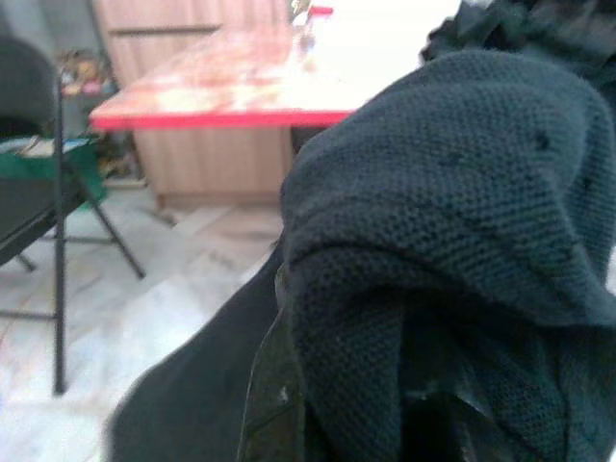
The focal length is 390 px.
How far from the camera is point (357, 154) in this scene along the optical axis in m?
0.062

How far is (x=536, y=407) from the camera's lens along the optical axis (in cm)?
7.2

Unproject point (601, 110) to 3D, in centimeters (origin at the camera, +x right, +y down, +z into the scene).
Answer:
(5.0, -2.1, 6.7)

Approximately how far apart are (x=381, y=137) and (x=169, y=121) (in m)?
0.492

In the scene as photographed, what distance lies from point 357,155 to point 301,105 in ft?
1.435

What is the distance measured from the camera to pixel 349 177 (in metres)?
0.061

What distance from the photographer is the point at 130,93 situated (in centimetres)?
54.8

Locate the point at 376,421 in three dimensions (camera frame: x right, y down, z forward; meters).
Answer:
(0.009, 0.026, 0.055)

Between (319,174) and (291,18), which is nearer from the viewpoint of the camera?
(319,174)

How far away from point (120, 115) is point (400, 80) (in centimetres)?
51.6

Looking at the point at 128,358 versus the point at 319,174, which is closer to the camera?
the point at 319,174

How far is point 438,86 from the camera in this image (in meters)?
0.062

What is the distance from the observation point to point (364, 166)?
6.0 centimetres

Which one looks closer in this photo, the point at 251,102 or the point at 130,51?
the point at 251,102

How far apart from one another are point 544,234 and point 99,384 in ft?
3.795

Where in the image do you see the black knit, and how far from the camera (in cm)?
[444,220], 5.3 cm

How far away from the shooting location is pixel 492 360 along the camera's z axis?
7.1 cm

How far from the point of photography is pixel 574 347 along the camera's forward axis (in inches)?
2.87
